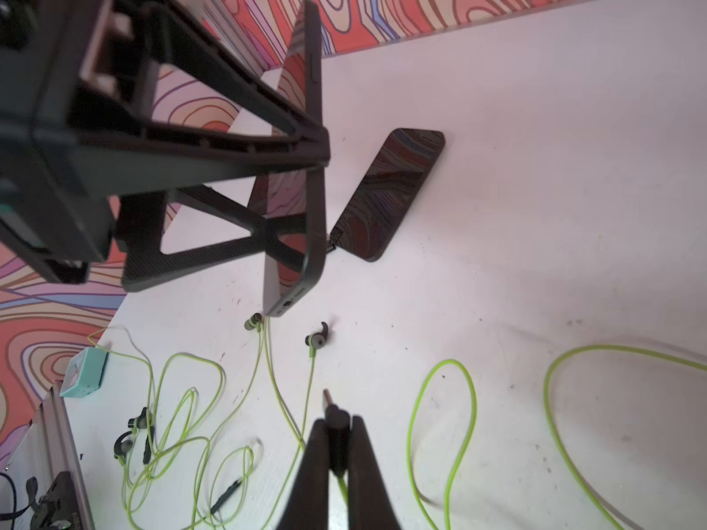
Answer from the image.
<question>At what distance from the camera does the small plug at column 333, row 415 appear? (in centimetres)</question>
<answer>8.9 cm</answer>
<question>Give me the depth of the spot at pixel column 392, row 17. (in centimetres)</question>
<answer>45.1 cm</answer>
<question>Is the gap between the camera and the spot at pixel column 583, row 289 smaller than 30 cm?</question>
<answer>yes</answer>
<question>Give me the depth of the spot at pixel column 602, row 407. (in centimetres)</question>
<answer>18.3 cm</answer>
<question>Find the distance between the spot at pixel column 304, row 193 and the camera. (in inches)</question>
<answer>4.9 in</answer>
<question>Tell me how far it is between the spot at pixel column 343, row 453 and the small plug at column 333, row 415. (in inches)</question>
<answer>0.5 in</answer>
